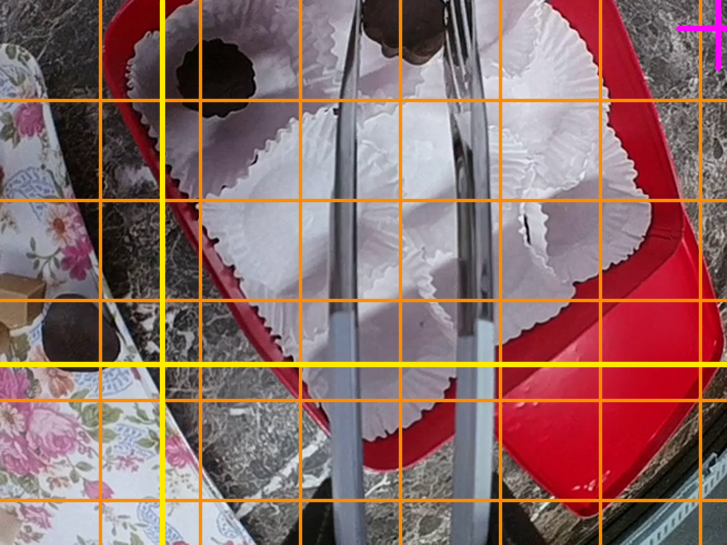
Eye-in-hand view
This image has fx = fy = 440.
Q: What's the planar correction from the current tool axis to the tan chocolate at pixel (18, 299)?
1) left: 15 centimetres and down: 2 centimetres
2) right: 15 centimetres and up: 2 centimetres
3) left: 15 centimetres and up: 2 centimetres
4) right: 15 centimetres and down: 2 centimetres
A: 3
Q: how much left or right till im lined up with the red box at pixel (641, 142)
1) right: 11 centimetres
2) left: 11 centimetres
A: 1
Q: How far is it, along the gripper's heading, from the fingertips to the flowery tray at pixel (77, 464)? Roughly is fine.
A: 4 centimetres
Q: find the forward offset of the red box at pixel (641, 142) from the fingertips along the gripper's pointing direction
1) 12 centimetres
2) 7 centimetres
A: 1
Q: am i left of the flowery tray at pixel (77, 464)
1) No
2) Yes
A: 1
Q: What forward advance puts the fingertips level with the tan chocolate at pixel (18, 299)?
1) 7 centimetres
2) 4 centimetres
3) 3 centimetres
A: 2
